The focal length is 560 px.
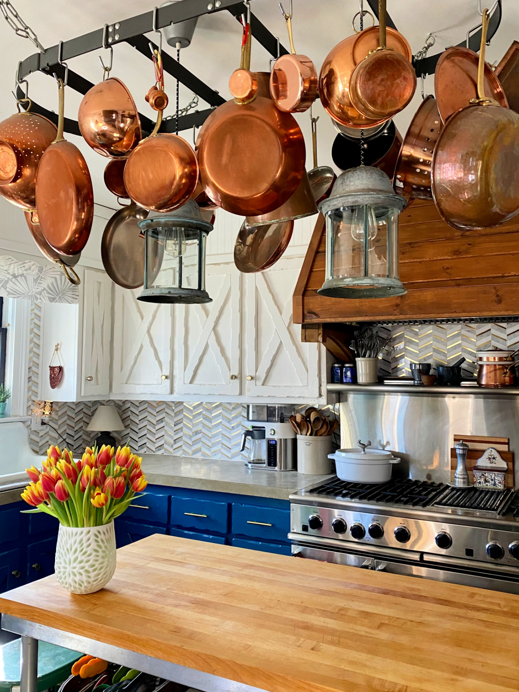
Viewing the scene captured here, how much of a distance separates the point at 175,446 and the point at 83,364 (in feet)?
3.03

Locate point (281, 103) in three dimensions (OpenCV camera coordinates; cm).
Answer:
(4, -49, 112)

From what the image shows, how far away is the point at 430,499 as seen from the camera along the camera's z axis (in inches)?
112

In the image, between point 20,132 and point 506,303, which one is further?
point 506,303

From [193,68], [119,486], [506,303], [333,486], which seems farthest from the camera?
[333,486]

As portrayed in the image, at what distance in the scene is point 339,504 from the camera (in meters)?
2.86

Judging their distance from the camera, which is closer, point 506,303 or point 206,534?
point 506,303

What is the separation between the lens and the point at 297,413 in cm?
375

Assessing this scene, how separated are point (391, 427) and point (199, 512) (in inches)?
49.6

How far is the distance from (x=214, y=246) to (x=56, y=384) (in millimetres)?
1458

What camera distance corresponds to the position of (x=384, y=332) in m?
3.56

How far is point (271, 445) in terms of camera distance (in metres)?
3.67

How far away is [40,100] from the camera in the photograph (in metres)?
2.37

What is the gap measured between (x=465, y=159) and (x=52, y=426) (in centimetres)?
374

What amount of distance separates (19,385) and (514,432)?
3193mm

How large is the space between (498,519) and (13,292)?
2.88 metres

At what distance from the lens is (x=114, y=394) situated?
4.15 m

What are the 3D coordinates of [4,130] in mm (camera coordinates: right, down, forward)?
(-668, -565, 1466)

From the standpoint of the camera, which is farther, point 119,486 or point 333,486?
point 333,486

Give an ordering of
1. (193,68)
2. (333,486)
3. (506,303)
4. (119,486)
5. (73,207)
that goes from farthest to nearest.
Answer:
(333,486) → (506,303) → (193,68) → (119,486) → (73,207)

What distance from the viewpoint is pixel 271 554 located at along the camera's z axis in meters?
1.93

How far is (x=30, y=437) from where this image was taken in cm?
396

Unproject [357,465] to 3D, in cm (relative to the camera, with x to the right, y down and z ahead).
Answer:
(55, 67, 318)
